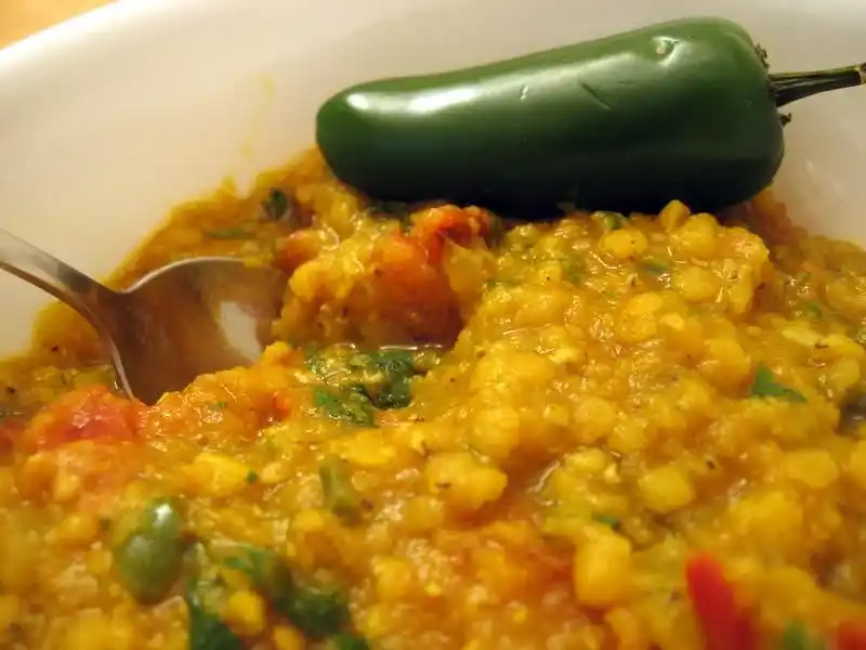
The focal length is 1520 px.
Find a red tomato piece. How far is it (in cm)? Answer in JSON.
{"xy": [83, 419], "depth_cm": 20.7}
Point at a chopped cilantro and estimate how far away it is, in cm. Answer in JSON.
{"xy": [291, 594], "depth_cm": 18.8}
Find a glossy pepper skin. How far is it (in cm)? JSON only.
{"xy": [571, 125], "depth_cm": 23.4}
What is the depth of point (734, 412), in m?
0.196
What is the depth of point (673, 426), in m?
0.194
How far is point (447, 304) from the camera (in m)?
0.231
